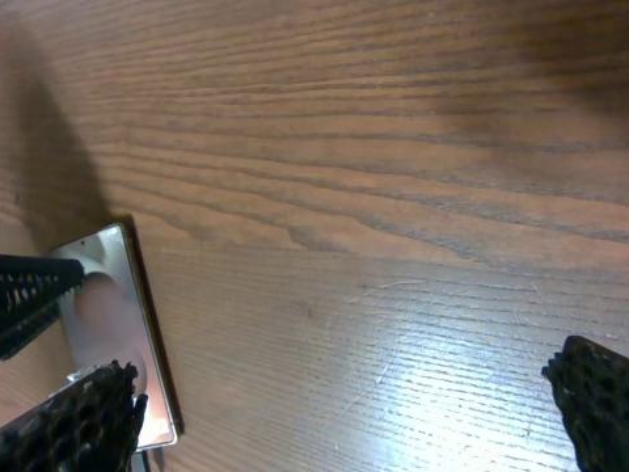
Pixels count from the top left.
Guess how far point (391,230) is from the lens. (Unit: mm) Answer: 216 millimeters
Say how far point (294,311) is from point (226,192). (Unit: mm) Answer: 87 millimeters
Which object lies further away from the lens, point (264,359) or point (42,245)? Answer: Point (42,245)
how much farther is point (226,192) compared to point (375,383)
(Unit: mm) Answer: 44 millimeters
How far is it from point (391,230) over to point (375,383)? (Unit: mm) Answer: 83 millimeters
